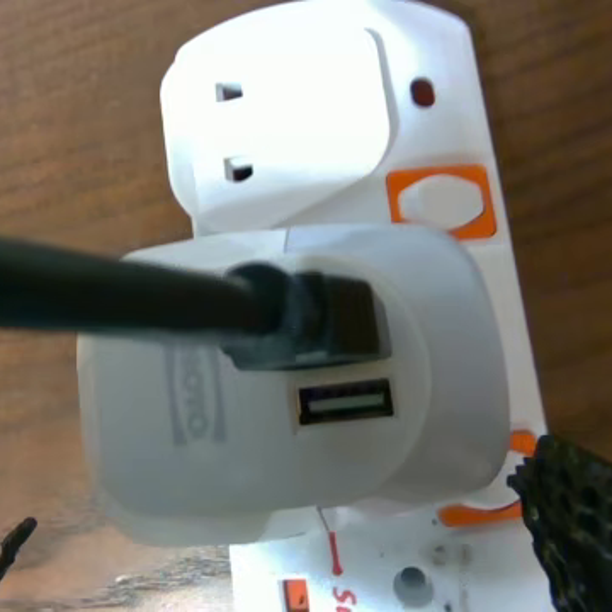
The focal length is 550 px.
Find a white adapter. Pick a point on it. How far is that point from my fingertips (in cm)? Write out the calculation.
Where the fingertips would meet: pixel (235, 506), depth: about 9.5 cm
White adapter: pixel (228, 449), depth: about 8.0 cm
Ahead = object depth - fingertip depth = 8.0 - 9.5 = -1.5 cm
Right of the fingertips: about -0.1 cm
Down from the fingertips: about -1.4 cm
Distance = sqrt(ahead^2 + right^2 + down^2) = sqrt((-1.5)^2 + (-0.1)^2 + (-1.4)^2) = 2.1 cm
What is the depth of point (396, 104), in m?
0.112
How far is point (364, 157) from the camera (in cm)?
11.1
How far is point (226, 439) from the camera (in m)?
0.080
